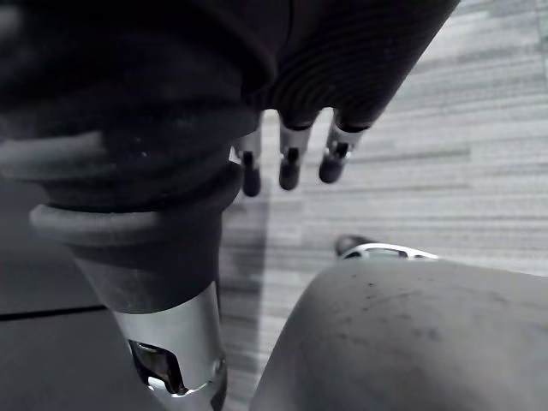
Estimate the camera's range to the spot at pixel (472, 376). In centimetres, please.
7.3 centimetres.
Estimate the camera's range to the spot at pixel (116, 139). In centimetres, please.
4.5 centimetres.
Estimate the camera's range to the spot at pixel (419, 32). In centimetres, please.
6.5 centimetres.
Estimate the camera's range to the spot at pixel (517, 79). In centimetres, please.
50.4 centimetres.
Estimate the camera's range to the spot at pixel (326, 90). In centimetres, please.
8.5 centimetres.
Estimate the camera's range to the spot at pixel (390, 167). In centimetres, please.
56.4 centimetres.
